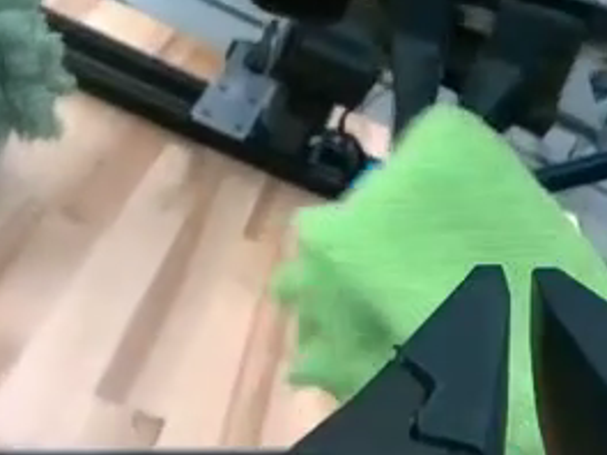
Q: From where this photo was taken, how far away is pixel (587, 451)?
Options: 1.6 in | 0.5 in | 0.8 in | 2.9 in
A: 2.9 in
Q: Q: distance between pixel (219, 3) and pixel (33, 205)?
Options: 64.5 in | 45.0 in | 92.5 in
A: 92.5 in
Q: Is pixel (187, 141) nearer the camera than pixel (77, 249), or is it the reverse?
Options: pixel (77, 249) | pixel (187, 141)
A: pixel (77, 249)
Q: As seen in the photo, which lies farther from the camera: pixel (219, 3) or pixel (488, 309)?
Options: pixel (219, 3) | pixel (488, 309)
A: pixel (219, 3)
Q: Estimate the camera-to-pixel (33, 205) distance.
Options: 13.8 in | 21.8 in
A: 21.8 in
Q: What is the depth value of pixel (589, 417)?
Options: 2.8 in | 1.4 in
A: 2.8 in
